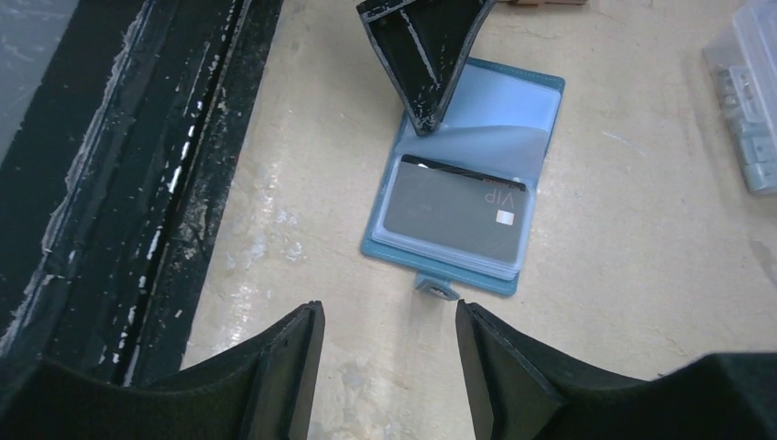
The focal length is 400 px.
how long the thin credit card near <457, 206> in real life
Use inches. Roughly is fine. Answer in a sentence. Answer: I'd guess 3 in.
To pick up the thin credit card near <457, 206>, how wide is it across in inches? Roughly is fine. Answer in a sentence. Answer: That'd be about 2 in.
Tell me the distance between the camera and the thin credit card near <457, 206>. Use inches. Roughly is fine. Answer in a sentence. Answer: I'd say 10 in.
